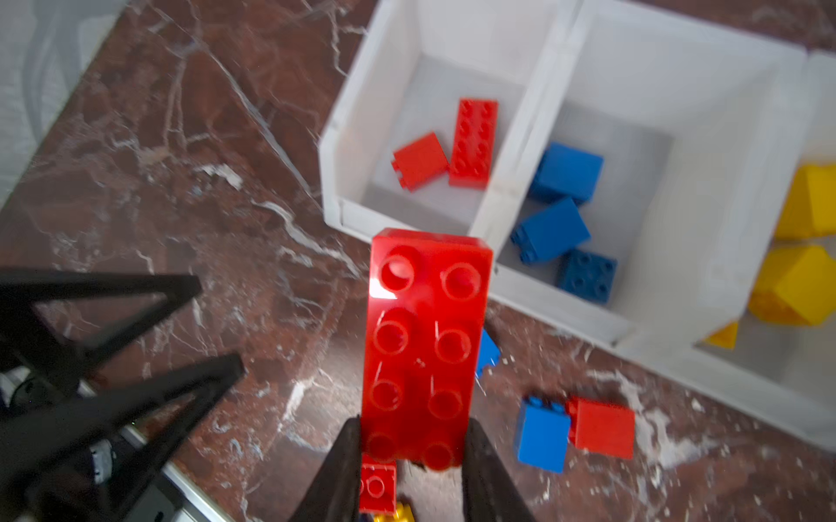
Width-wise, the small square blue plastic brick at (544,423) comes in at 3.6 cm.
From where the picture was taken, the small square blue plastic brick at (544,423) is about 21.7 cm away.
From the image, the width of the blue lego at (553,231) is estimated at 3.2 cm.
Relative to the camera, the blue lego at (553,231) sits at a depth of 20.9 cm.
